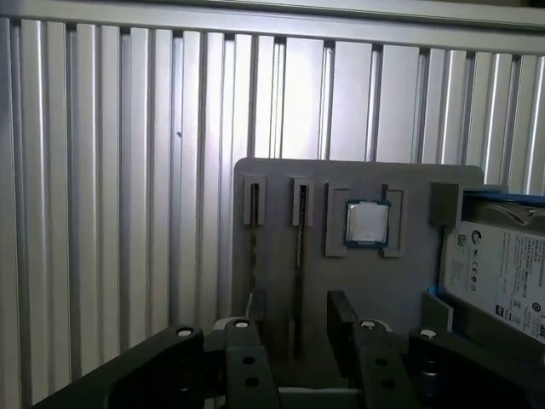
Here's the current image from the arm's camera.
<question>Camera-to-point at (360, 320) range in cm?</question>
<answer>The camera is 11.7 cm from the point at (360, 320).</answer>
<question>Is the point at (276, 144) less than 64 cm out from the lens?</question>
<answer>Yep.</answer>
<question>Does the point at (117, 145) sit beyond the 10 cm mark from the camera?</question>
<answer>Yep.</answer>
